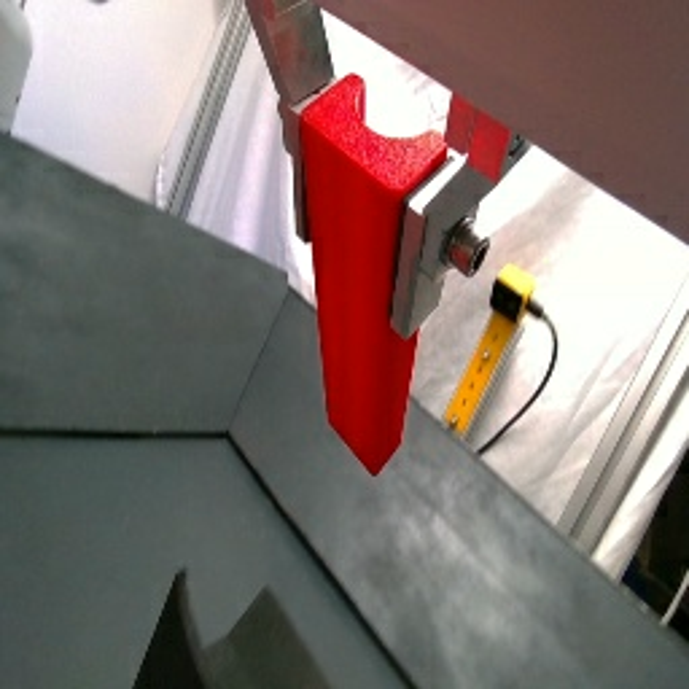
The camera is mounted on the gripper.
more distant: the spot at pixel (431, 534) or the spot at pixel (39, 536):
the spot at pixel (431, 534)
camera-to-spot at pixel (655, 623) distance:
16 inches
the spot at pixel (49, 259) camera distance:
16 inches
